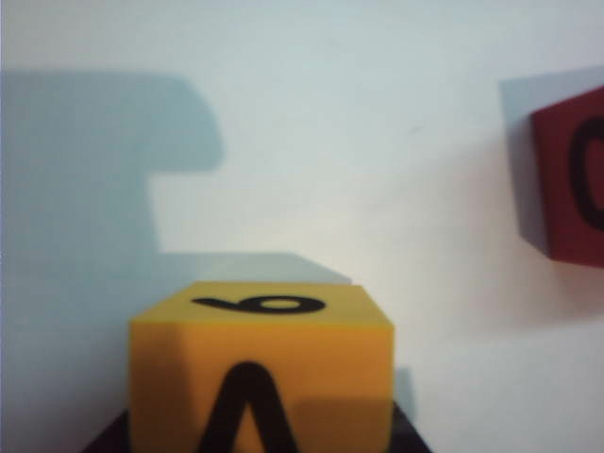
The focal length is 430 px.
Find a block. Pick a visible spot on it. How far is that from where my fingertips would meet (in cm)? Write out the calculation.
Where the fingertips would meet: pixel (268, 399), depth ≈ 9.5 cm
Block: pixel (284, 359), depth ≈ 7.8 cm
Ahead = object depth - fingertip depth = 7.8 - 9.5 = -1.7 cm
Right of the fingertips ≈ 0.5 cm
Down from the fingertips ≈ -1.4 cm
Distance = sqrt(ahead^2 + right^2 + down^2) = sqrt((-1.7)^2 + 0.5^2 + (-1.4)^2) = 2.3 cm
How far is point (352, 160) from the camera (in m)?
0.133
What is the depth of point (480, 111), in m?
0.138
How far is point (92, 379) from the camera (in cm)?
12.5
